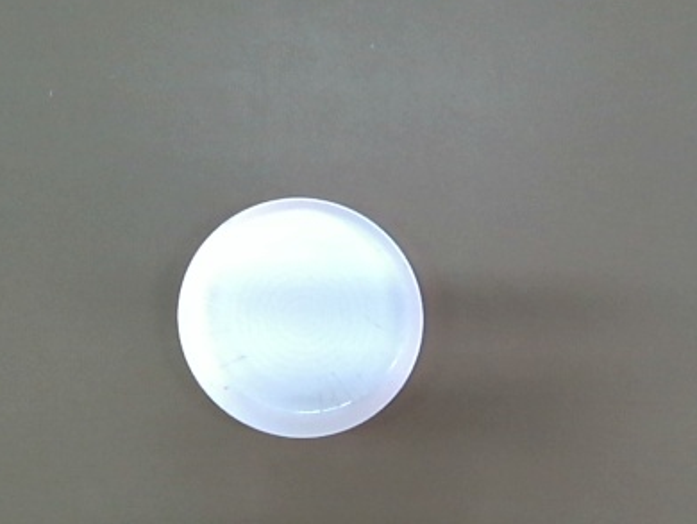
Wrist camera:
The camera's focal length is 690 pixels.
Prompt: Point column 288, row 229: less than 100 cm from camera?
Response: yes

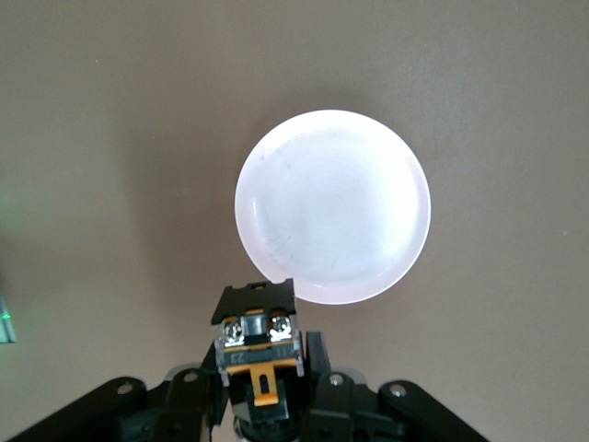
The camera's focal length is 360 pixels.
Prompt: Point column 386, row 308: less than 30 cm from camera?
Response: no

